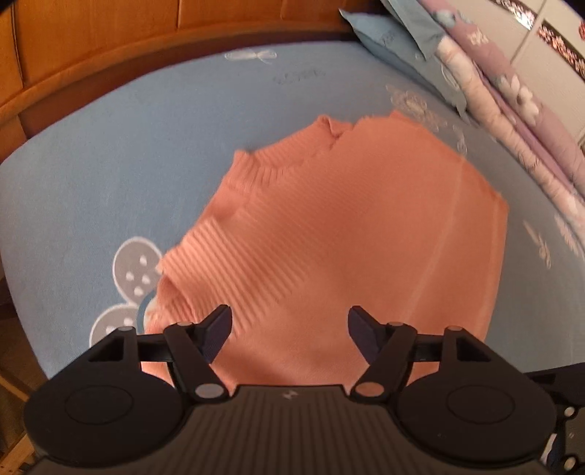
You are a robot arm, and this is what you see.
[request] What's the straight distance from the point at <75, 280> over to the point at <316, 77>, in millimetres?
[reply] 470 millimetres
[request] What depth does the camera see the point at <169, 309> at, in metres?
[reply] 0.171 metres
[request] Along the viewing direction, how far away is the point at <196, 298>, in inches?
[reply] 7.1 inches
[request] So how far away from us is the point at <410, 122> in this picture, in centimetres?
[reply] 39.4 centimetres
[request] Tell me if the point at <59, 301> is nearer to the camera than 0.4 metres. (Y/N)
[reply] Y
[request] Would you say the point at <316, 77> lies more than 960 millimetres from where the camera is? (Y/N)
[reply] N
